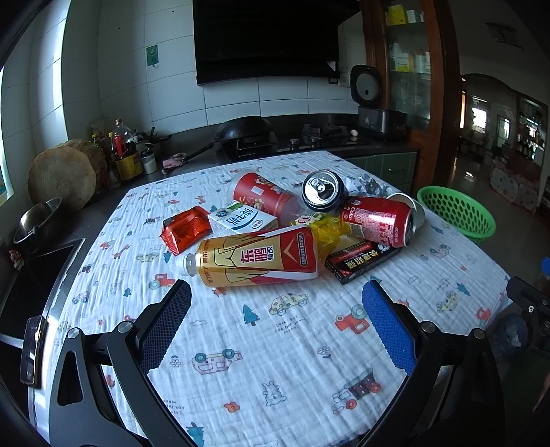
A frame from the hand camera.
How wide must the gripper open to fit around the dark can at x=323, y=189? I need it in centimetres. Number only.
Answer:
6.3
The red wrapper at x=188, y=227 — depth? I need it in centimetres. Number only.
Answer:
37.6
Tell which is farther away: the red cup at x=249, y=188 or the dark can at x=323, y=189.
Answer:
red cup
